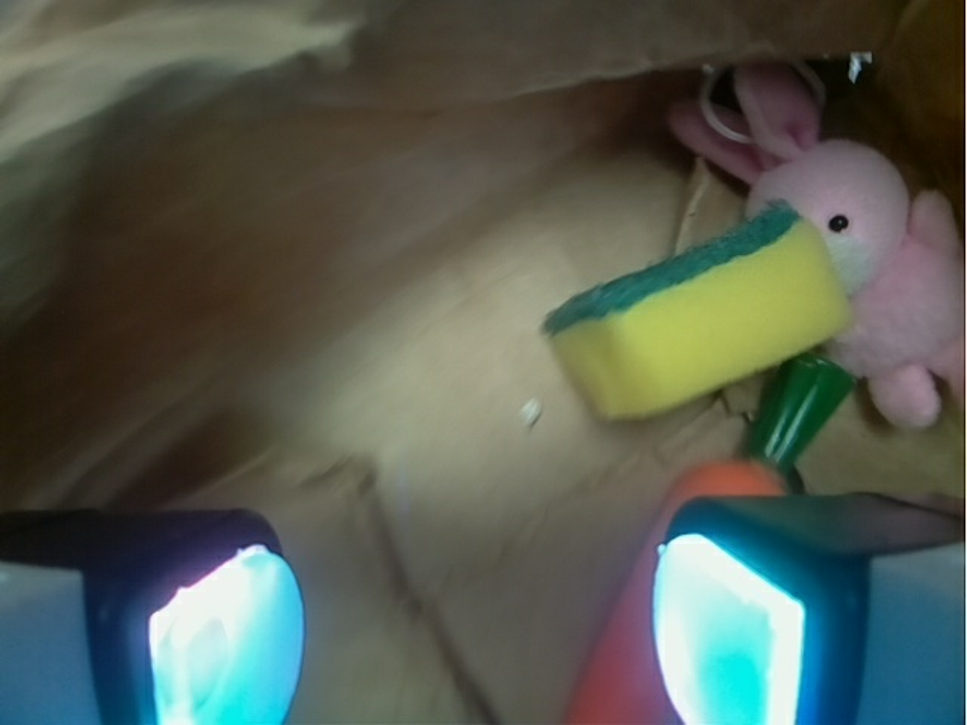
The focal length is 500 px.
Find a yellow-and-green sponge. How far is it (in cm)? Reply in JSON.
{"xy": [703, 316], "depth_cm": 10.0}
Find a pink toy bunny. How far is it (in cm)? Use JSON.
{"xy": [880, 262], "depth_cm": 11.1}
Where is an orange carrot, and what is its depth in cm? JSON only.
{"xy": [623, 654], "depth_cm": 12.9}
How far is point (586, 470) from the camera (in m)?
0.138
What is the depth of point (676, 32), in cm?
9.1
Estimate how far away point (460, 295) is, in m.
0.143
